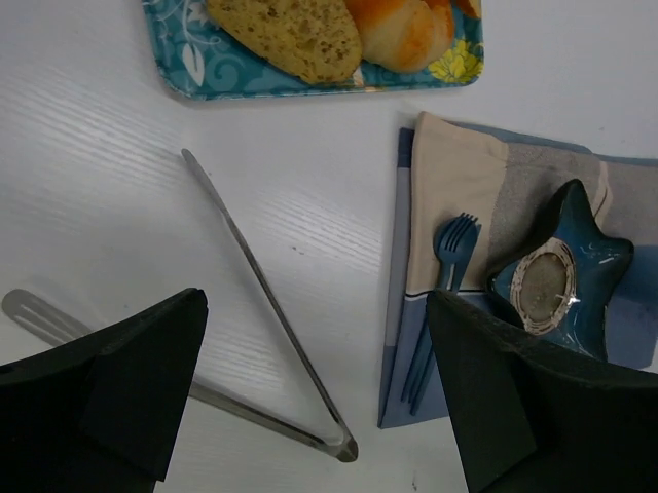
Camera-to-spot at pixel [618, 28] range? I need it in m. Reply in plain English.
Close to 0.439 m.
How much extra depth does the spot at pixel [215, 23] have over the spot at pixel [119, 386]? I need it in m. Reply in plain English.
0.164 m behind.
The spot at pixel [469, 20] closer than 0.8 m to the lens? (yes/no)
Yes.
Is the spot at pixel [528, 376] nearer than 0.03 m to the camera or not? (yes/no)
No.
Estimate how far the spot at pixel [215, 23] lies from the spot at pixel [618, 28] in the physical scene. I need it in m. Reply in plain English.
Best guess: 0.443 m.
